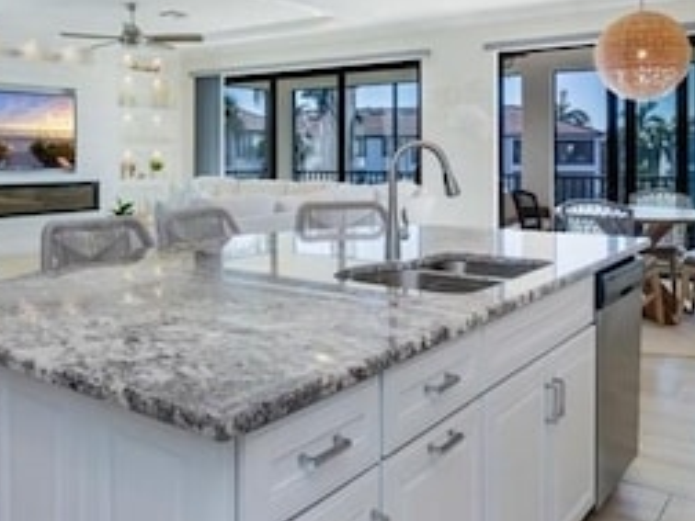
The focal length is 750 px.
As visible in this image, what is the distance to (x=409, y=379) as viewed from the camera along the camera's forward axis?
58.7 inches

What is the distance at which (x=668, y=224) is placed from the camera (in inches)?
217

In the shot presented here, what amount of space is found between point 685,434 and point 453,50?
5.42 m

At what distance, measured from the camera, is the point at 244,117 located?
1019 centimetres

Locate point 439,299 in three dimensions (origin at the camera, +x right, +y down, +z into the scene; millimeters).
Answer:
(204, 80, 1833)

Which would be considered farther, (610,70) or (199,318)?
(610,70)

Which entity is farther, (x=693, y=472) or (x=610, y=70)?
(x=610, y=70)

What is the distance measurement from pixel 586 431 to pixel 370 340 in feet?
4.28

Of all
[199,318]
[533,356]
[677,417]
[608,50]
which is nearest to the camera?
[199,318]

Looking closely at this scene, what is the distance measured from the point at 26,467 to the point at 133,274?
2.66 ft

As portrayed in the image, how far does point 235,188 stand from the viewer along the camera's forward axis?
8319 mm

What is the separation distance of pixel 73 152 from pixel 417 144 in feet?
23.5

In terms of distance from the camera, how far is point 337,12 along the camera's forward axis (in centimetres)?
750

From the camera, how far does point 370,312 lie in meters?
1.67

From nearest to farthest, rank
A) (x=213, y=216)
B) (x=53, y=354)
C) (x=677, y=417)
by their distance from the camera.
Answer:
(x=53, y=354), (x=213, y=216), (x=677, y=417)

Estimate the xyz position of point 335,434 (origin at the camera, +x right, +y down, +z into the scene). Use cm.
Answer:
(-3, 28, 128)

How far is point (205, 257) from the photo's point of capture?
2.39m

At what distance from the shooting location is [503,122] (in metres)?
8.23

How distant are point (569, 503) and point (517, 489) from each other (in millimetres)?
454

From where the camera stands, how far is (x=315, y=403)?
1233 mm

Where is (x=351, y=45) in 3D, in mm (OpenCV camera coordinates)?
(20, -2576, 8741)

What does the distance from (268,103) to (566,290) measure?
822 cm
